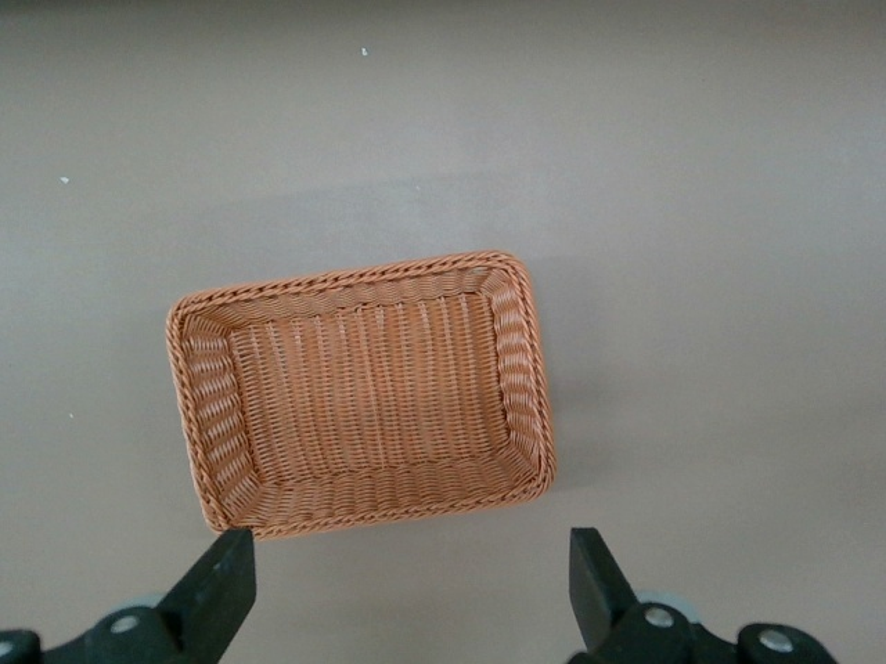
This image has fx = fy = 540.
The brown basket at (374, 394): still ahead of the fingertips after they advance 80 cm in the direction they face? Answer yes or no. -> No
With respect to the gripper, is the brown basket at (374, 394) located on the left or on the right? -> Left
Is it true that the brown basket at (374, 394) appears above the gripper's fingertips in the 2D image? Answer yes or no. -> Yes
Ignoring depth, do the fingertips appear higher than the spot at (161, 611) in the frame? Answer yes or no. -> Yes
